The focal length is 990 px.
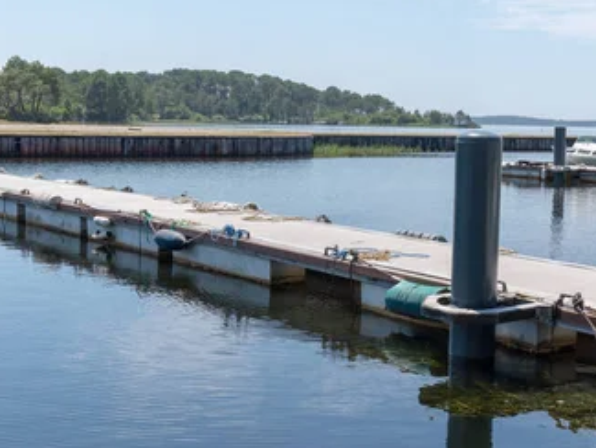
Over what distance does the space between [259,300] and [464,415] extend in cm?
837

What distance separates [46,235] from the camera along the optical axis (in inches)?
1220

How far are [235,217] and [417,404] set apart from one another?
1403 cm

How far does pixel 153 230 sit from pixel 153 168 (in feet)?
145

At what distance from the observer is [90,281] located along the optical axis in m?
23.4

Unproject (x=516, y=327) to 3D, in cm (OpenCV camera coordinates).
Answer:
(354, 168, 1592)

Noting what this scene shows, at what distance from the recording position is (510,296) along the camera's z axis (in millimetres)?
15242

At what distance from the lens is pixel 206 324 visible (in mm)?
18794

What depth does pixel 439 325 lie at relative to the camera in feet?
59.0

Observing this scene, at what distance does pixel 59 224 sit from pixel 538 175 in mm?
38947

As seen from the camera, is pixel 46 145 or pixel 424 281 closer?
pixel 424 281

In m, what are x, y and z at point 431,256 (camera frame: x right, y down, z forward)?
(2.77, 0.66, 20.34)

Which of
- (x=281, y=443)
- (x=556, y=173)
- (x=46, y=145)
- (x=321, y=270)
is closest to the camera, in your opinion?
(x=281, y=443)

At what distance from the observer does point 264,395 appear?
14121 mm

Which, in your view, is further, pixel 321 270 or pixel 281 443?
pixel 321 270

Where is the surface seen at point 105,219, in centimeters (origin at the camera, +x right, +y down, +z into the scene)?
(-535, -13, 2782)

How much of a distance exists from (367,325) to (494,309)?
4462mm

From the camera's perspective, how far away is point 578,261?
91.4 feet

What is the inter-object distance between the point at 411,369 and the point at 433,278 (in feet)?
7.31

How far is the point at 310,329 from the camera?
1843 centimetres

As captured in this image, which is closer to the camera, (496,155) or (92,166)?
(496,155)

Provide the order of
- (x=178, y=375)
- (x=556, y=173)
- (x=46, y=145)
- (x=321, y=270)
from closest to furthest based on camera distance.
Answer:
(x=178, y=375) → (x=321, y=270) → (x=556, y=173) → (x=46, y=145)

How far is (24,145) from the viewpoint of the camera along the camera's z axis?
7395cm
